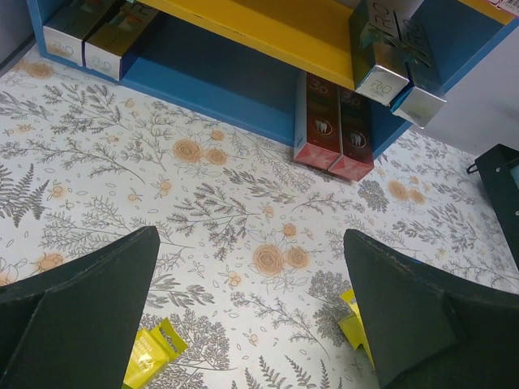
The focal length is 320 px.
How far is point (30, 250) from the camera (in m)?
0.309
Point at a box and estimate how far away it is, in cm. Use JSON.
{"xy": [377, 60], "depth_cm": 36.1}
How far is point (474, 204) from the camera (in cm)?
60.0
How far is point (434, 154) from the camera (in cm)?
64.1
